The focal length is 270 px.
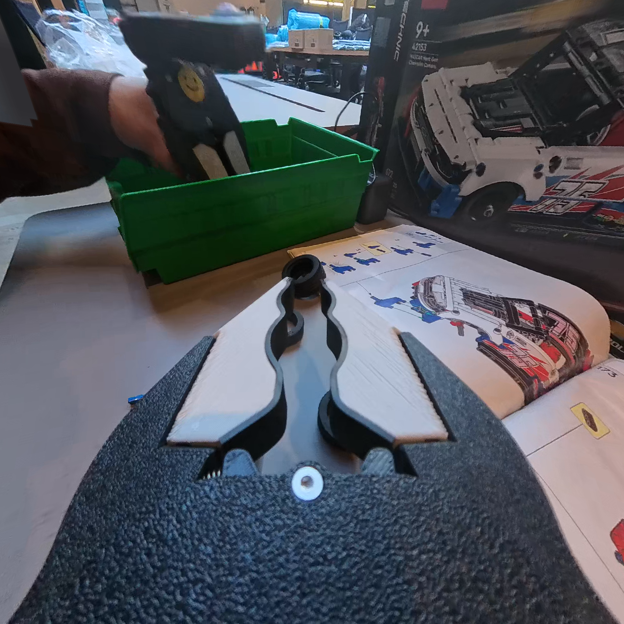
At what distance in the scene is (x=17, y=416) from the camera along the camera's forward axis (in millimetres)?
192

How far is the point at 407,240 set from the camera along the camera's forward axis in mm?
348

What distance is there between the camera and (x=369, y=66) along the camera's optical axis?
38.2cm

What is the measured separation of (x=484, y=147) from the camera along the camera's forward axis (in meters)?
0.293

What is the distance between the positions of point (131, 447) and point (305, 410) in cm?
15.2

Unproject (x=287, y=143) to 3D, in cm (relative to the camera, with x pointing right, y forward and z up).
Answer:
(-4.1, 45.7, 28.7)

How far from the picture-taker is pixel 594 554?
13.4 cm

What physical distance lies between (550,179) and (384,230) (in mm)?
180

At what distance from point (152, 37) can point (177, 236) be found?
0.491ft

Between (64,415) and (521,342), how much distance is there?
33.8cm

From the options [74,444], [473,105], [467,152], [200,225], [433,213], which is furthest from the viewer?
[433,213]

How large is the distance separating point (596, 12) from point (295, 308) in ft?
1.051

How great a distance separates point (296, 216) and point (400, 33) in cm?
26.0

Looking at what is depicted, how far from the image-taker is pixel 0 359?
0.223m

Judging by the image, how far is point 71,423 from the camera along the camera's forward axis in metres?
0.190

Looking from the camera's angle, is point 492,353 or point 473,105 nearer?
point 492,353

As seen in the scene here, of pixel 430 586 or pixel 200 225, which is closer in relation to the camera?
pixel 430 586

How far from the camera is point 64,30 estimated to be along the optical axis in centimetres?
46.3

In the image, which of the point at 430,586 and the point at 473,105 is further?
the point at 473,105

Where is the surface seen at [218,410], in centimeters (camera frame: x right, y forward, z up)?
(-2.4, 7.0, -2.5)

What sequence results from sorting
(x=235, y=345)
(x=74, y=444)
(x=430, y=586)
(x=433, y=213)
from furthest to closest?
(x=433, y=213) → (x=74, y=444) → (x=235, y=345) → (x=430, y=586)

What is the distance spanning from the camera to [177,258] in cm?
27.8

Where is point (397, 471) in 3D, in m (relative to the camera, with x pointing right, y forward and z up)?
(0.020, 0.063, -0.036)
